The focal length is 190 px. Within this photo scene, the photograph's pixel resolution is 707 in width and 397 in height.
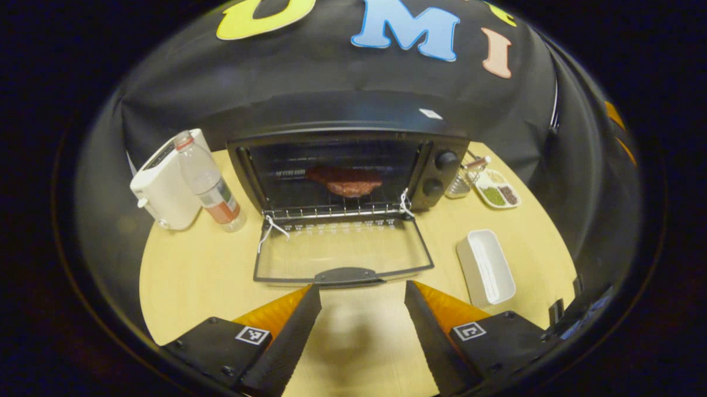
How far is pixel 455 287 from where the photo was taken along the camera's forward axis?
0.236 m

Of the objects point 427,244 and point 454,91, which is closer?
point 427,244

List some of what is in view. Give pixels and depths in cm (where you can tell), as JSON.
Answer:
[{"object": "black electric oven", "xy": [345, 164]}, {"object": "clear bottle", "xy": [212, 190]}, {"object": "white appliance", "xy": [165, 190]}, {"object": "glass jar", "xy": [457, 188]}, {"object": "empty white rectangular tray", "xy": [485, 267], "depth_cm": 25.2}]

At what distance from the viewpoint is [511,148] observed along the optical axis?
2.262ft

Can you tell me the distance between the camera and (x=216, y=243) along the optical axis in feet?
0.912

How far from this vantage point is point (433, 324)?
0.236ft

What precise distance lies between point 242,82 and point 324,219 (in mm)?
500

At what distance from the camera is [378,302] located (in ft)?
0.742

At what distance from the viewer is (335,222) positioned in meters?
0.323

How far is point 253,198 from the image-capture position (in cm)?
26.7

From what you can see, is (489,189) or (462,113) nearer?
(489,189)

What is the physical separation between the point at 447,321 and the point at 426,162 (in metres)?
0.224

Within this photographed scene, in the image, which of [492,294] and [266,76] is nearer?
[492,294]

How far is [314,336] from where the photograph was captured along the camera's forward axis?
0.606ft

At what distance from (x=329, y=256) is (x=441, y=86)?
2.133 ft

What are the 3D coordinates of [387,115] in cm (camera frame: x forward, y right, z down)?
(25.0, 5.0, -14.0)

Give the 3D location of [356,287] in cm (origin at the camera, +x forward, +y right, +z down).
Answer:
(24.3, 0.4, 14.4)

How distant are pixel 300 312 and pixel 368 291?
0.169 m
